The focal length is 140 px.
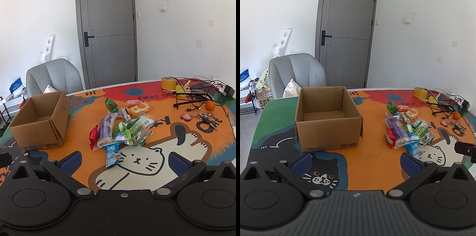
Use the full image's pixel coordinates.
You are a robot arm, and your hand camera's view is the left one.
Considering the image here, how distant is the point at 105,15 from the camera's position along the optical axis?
156.7cm

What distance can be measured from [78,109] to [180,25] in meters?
1.055

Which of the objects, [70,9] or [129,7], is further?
[129,7]

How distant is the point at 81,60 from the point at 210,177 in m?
2.097

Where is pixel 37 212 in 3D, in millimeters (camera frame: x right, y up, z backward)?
(-32, -37, -37)

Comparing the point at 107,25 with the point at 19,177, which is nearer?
the point at 19,177

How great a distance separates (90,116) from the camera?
0.496 metres

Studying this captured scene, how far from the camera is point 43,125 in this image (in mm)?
311

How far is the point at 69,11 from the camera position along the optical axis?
140.7cm

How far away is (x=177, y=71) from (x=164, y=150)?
1.023m

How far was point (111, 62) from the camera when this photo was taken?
6.554 feet

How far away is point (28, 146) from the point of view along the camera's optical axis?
341 millimetres

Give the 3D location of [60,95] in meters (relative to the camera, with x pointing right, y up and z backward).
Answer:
(-0.219, 0.085, -0.478)

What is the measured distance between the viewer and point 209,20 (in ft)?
1.839

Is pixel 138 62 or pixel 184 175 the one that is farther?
pixel 138 62

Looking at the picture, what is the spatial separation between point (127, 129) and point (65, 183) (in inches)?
12.30

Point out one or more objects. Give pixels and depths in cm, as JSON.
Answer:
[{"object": "blue wrapper", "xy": [112, 151], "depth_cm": 30.7}, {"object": "mat", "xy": [156, 145], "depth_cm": 35.1}, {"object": "yellowish bread pkt", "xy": [139, 108], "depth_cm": 46.7}]

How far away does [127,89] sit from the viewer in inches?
26.94
